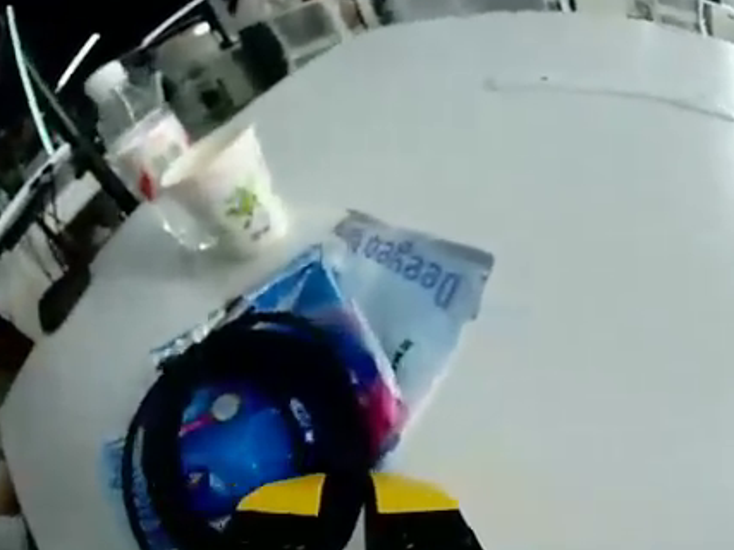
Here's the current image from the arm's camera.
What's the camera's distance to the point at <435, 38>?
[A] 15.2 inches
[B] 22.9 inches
[B]

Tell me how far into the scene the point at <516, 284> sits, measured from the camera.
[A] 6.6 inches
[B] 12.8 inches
[A]

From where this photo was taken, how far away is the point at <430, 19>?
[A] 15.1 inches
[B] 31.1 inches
[B]

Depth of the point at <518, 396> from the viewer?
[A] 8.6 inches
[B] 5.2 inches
[B]

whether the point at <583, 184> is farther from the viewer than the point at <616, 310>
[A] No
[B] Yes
[B]

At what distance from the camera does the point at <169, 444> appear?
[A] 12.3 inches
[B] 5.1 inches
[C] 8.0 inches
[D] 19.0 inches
[B]

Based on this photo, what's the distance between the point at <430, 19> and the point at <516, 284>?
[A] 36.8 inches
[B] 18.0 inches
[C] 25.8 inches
[A]

